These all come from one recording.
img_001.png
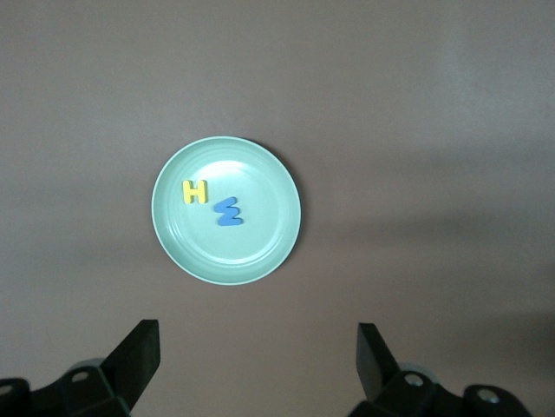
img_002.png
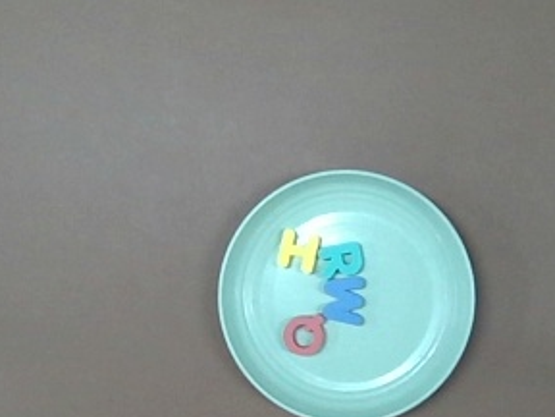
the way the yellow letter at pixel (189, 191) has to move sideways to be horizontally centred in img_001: right.
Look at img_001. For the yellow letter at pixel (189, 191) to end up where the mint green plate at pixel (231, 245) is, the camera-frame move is 56 mm right, 74 mm down and 15 mm forward.
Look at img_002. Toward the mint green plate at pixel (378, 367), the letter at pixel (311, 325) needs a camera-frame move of 54 mm right, 34 mm down and 7 mm back.
